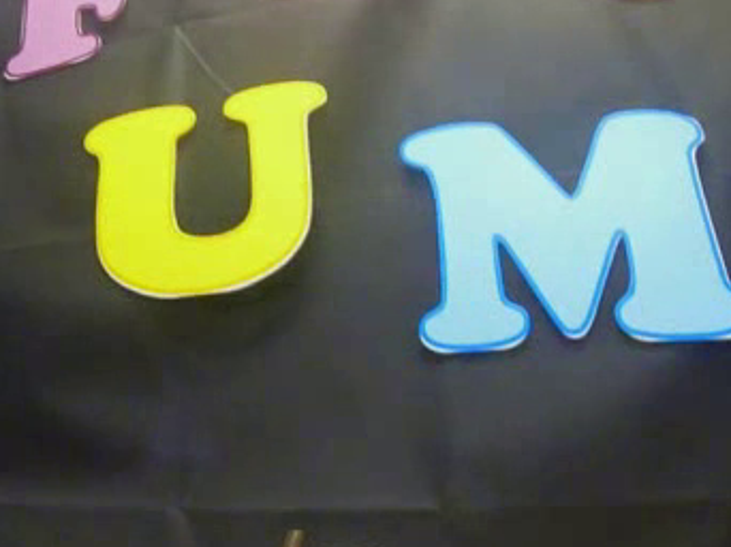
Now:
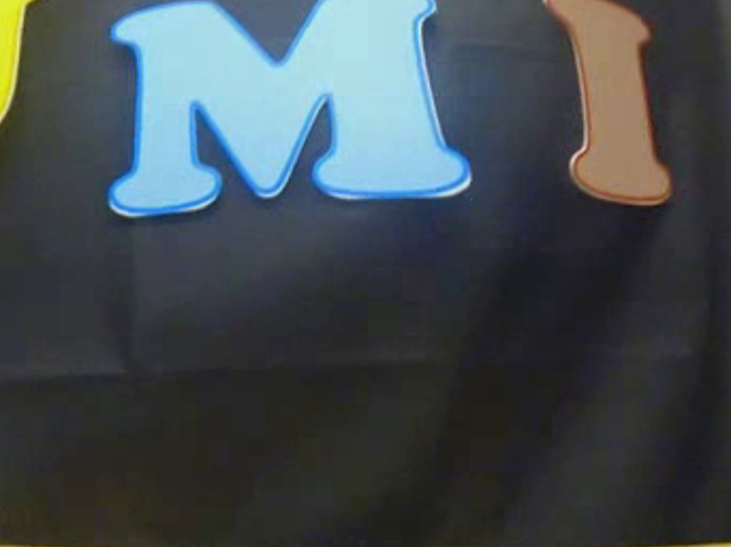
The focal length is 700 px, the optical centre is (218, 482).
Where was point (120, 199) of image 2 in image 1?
[431, 335]
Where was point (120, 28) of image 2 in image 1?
[408, 148]
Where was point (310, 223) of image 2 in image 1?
[614, 364]
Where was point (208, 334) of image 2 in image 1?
[522, 467]
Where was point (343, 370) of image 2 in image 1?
[643, 502]
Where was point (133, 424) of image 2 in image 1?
out of view
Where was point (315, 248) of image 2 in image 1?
[619, 390]
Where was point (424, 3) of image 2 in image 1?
[692, 131]
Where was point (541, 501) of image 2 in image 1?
out of view
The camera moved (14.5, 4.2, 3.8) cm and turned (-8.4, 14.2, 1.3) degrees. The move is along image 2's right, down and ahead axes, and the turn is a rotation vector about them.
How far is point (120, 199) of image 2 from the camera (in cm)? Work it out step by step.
In image 1: (431, 335)
Lens distortion: too large to triangulate
Depth by eye ≈ 64.9 cm
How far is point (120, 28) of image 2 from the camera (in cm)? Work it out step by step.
In image 1: (408, 148)
Lens distortion: too large to triangulate
Depth by eye ≈ 60.5 cm
